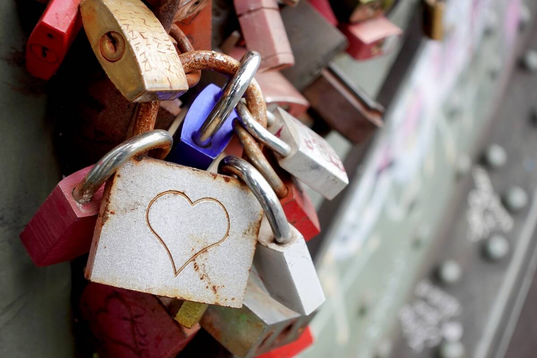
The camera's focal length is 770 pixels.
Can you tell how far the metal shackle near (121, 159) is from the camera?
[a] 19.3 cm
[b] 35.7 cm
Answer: [a] 19.3 cm
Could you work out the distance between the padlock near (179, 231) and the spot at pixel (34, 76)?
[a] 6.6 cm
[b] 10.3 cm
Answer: [a] 6.6 cm
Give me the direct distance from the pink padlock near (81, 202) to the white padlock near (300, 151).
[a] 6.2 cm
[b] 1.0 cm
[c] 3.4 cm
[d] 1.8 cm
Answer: [a] 6.2 cm
